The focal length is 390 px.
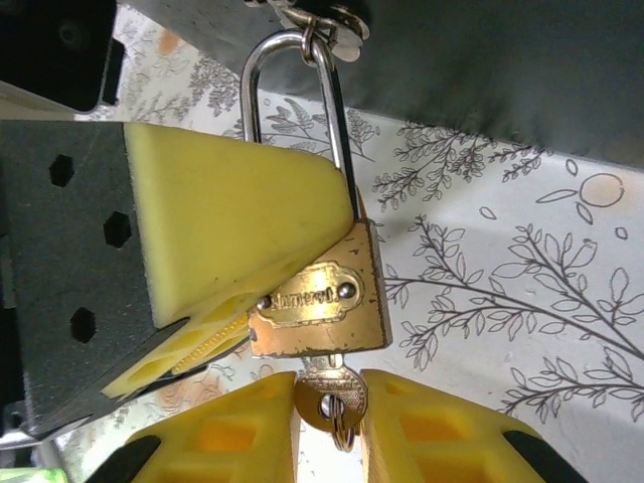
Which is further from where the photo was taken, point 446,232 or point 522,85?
point 446,232

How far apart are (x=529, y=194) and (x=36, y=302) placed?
117mm

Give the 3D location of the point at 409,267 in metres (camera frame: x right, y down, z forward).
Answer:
(0.027, 0.008, 0.128)

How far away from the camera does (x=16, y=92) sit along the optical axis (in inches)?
4.21

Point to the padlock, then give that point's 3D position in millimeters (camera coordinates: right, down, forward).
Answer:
[320, 296], at (-1, 11, 75)

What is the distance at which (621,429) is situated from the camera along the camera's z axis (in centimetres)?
8.5

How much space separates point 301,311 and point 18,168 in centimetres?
5.9

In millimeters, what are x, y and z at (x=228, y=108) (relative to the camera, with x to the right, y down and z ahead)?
(-55, -76, 223)

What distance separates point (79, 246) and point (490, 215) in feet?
0.334

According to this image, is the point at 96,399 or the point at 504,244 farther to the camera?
the point at 504,244

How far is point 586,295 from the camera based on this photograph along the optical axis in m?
0.095

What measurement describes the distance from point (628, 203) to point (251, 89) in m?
0.094

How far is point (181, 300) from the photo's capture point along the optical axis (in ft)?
0.198

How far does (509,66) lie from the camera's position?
79mm

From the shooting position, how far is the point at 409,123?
0.139 m

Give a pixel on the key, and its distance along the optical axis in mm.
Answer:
[322,384], 82 mm

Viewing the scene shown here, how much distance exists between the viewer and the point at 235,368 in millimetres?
173

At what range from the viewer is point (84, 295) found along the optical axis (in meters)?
0.066

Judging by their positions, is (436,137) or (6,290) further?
(436,137)
